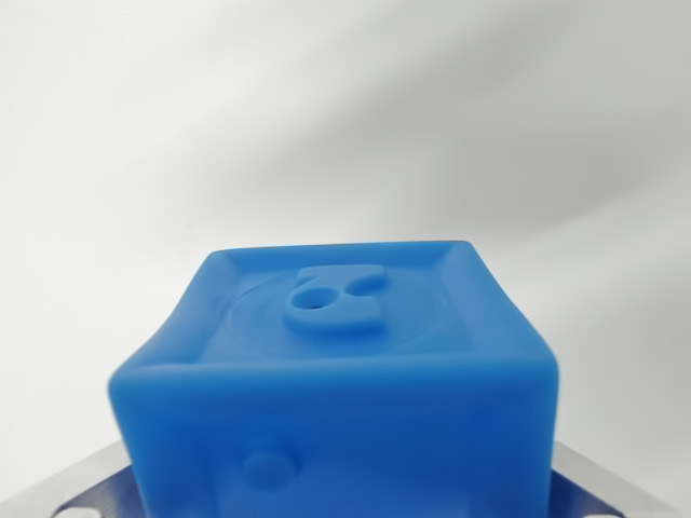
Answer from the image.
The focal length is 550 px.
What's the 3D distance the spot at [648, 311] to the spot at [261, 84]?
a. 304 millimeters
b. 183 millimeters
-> b. 183 millimeters
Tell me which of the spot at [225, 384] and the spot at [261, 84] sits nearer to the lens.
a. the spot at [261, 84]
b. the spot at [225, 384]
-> b. the spot at [225, 384]
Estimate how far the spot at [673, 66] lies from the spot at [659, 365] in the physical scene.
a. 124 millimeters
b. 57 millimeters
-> a. 124 millimeters
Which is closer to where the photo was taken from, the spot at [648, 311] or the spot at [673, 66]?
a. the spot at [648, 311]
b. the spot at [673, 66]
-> b. the spot at [673, 66]
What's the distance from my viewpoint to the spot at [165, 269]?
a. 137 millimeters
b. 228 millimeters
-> b. 228 millimeters
